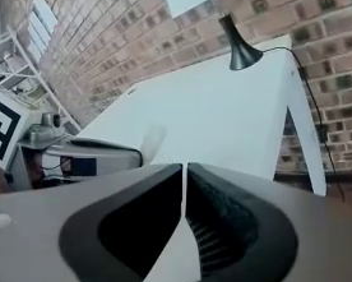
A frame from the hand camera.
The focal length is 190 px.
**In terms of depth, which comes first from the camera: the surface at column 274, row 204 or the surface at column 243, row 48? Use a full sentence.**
Comparing the surface at column 274, row 204 with the surface at column 243, row 48, the nearer to the camera is the surface at column 274, row 204.

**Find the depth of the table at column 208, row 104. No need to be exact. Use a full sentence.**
Seen from the camera, the table at column 208, row 104 lies at a depth of 17 inches.

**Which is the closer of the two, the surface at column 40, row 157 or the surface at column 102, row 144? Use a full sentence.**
Of the surface at column 40, row 157 and the surface at column 102, row 144, the shallower in depth is the surface at column 40, row 157.

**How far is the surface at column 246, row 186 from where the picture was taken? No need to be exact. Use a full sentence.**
From the viewpoint of this photo, the surface at column 246, row 186 is 3 inches away.

